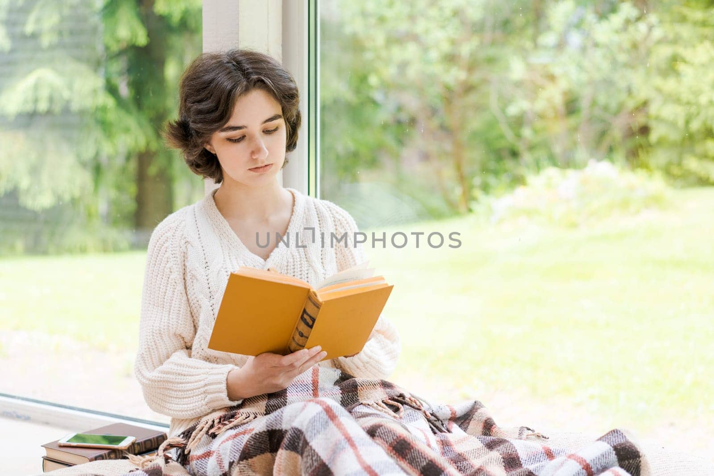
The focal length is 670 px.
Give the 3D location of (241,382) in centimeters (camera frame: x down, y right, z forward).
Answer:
(31, -25, 144)

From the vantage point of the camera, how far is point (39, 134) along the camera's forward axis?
252cm

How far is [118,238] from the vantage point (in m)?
2.45

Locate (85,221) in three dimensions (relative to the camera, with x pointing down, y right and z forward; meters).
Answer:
(-0.06, -1.01, 2.49)

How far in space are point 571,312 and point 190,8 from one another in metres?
1.56

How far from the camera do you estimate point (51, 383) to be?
262 centimetres

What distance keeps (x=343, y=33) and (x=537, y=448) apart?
132cm

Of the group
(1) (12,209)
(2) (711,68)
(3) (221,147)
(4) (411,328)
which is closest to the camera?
(3) (221,147)

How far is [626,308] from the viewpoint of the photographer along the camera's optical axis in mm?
2010

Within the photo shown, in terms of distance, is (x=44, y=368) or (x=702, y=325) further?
(x=44, y=368)

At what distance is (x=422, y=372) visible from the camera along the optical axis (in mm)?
2244

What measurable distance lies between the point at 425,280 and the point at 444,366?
1.01 ft

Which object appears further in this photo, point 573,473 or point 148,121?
point 148,121

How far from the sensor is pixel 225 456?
1311mm

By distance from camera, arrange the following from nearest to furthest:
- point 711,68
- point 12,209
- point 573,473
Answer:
point 573,473
point 711,68
point 12,209

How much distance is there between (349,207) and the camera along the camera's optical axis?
2.10 m

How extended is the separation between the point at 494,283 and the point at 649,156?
594 mm

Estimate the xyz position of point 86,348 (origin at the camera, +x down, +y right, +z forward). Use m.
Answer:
(0.43, -1.06, 2.61)

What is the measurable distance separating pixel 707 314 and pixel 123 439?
165cm

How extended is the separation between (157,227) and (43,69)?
122 cm

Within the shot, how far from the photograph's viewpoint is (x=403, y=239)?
2105mm

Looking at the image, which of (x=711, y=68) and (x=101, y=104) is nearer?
(x=711, y=68)

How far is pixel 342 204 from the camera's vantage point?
2.11 meters
